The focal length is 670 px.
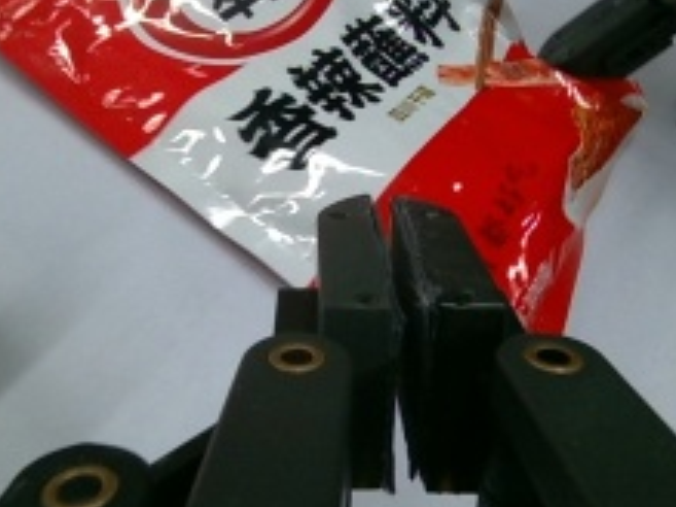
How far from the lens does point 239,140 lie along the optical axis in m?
0.194

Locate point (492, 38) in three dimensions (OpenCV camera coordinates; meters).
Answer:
(0.056, -0.079, 0.248)

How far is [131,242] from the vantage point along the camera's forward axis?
0.556 feet

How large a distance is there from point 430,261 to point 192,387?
0.088 meters

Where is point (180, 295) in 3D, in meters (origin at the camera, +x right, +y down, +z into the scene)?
(-0.040, 0.010, 0.167)

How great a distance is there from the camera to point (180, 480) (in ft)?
0.214

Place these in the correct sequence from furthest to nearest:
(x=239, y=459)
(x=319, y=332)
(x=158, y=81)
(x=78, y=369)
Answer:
(x=158, y=81)
(x=78, y=369)
(x=319, y=332)
(x=239, y=459)

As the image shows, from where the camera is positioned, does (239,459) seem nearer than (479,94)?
Yes

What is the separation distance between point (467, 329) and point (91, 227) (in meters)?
0.120

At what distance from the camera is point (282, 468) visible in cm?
5.8

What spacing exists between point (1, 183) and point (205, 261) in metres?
0.055

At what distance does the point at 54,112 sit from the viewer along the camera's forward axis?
0.594ft

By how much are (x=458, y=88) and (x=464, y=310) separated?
16.6 cm

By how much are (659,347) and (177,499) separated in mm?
185

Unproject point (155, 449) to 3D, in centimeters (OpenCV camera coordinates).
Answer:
(-4.1, 4.3, 14.8)

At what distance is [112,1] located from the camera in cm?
19.8

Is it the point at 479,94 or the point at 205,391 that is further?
the point at 479,94

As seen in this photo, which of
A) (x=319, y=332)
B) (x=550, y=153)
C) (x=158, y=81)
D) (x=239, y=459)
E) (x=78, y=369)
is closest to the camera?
(x=239, y=459)

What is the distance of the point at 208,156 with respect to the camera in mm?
189

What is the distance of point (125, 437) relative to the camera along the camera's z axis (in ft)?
0.481

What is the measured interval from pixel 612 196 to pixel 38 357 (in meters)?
0.190

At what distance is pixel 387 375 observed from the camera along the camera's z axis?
80 mm

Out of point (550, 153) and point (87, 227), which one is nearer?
point (87, 227)
